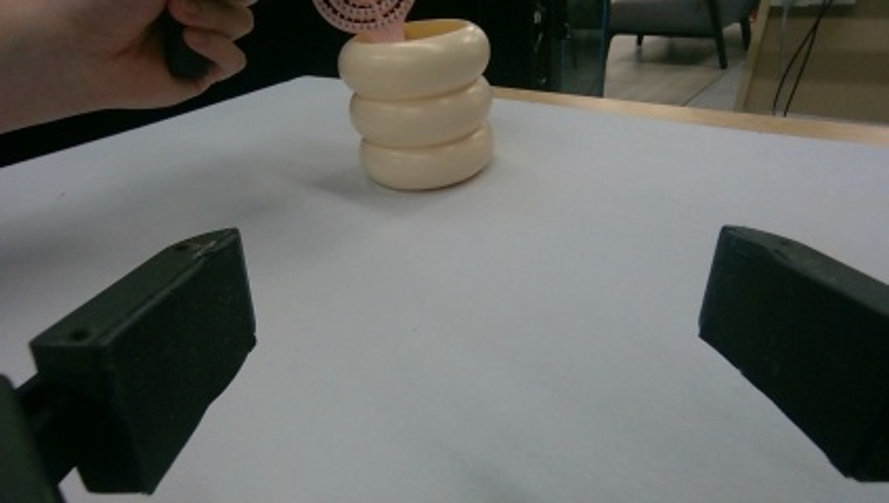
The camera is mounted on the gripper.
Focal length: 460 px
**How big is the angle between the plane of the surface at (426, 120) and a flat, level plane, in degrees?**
82

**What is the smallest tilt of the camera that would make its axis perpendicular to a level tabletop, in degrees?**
56

